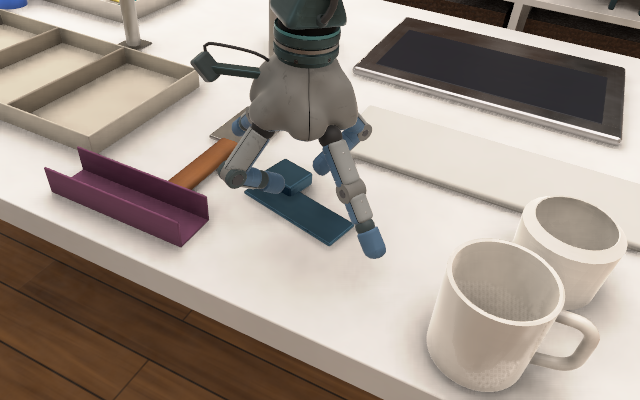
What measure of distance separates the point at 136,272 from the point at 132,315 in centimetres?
90.7

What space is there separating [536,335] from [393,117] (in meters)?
0.428

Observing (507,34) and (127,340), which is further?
(127,340)

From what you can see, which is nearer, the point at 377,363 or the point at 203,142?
the point at 377,363

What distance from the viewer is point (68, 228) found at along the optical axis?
55.0cm

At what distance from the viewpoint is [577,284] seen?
0.484 meters

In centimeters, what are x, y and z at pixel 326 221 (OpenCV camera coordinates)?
(0.7, 2.4, 57.8)

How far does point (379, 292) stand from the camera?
51.1cm

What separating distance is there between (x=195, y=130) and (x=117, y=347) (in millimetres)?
805

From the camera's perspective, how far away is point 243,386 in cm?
122.8

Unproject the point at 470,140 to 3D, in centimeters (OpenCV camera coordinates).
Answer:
(20.6, -8.1, 71.5)

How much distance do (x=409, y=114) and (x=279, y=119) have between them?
0.361 m

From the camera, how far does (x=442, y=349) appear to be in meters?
0.431

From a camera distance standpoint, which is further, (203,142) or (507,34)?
(507,34)

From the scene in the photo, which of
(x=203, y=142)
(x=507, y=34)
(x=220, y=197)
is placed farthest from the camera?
(x=507, y=34)

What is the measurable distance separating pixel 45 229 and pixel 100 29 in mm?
512

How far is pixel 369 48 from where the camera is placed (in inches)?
37.76

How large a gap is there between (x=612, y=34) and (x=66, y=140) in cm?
148.2

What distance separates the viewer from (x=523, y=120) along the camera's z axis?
2.585 feet

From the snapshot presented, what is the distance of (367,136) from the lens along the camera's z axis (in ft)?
1.918

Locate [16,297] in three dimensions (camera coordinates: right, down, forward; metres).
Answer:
(-0.802, 0.258, 1.380)

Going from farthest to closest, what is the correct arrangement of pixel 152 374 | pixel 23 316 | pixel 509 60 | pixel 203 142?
1. pixel 23 316
2. pixel 152 374
3. pixel 509 60
4. pixel 203 142

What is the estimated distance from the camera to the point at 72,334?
1305 millimetres
